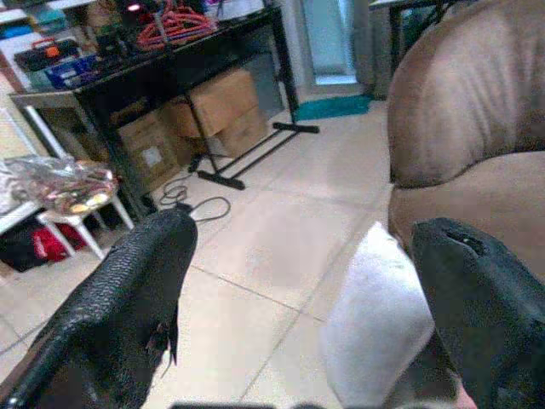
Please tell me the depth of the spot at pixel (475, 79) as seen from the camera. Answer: The depth is 81.1 centimeters.
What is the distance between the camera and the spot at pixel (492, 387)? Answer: The camera is 6.8 centimeters from the spot at pixel (492, 387).
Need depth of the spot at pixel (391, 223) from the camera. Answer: 84.3 centimeters, roughly.
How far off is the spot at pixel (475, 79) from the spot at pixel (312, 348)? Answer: That's roughly 80.8 centimeters.
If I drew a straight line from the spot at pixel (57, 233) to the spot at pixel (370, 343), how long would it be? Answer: approx 143.4 centimeters
